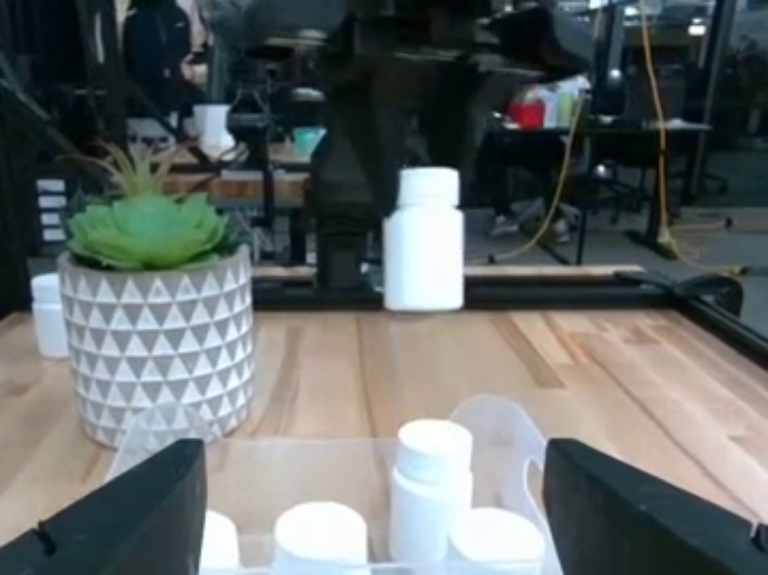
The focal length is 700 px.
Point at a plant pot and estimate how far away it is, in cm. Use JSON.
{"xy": [161, 321], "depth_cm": 43.7}
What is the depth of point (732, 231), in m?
4.29
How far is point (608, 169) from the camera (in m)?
3.71
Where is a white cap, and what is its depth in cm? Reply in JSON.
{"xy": [321, 529], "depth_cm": 26.4}
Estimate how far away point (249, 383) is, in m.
0.51
